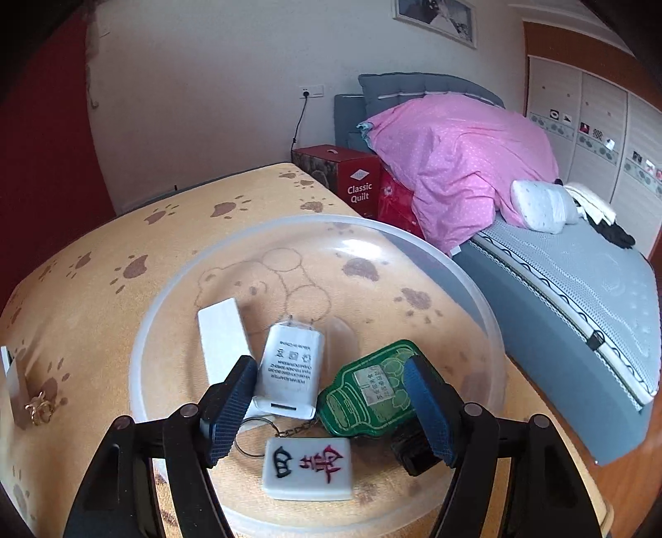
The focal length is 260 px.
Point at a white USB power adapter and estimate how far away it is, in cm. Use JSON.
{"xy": [288, 376], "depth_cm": 11.3}
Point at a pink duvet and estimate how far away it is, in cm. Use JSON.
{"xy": [456, 150], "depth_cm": 82.9}
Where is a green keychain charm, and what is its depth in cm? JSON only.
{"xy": [366, 400], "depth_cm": 11.4}
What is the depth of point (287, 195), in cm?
33.1
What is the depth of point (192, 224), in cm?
28.9
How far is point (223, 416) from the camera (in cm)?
7.3
